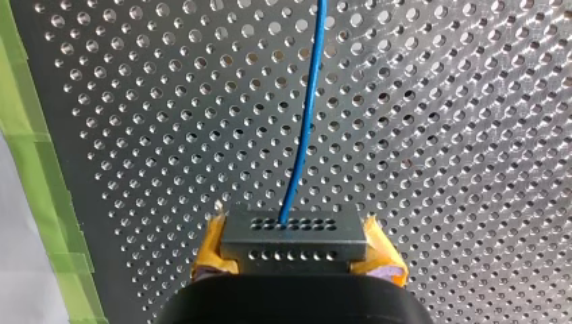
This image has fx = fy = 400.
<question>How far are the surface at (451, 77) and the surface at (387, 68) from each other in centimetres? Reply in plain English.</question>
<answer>They're about 5 centimetres apart.</answer>
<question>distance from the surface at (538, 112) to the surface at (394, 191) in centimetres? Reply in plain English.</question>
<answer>Somewhere around 13 centimetres.</answer>
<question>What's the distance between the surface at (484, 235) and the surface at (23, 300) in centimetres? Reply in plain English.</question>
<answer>Estimated: 48 centimetres.</answer>
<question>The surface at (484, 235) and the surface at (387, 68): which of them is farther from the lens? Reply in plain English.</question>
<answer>My answer is the surface at (484, 235).</answer>
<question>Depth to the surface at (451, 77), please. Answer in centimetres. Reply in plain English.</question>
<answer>It's 32 centimetres away.</answer>
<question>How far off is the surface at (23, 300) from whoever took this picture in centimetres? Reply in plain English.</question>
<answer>It's 44 centimetres away.</answer>
